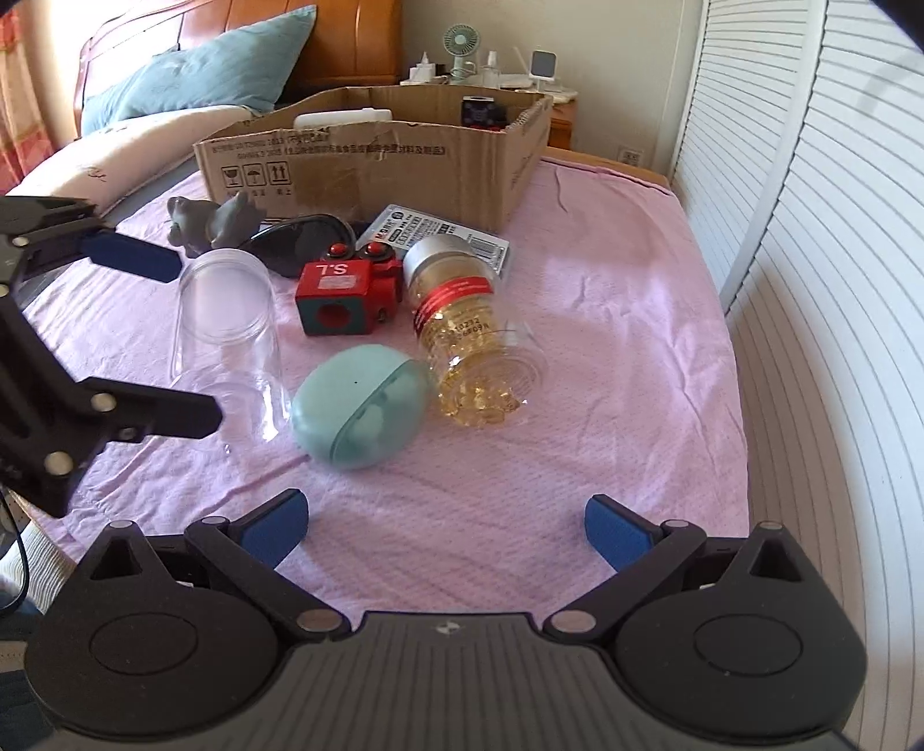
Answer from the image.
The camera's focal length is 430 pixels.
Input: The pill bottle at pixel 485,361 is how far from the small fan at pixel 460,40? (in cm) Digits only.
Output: 116.9
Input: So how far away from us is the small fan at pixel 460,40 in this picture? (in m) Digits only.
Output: 0.853
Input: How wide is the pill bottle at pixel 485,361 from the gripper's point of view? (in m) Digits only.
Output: 0.039
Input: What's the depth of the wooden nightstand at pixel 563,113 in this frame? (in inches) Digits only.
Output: 33.3
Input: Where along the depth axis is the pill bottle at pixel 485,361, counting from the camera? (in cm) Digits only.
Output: 14.9
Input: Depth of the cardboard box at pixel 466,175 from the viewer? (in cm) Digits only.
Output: 23.5
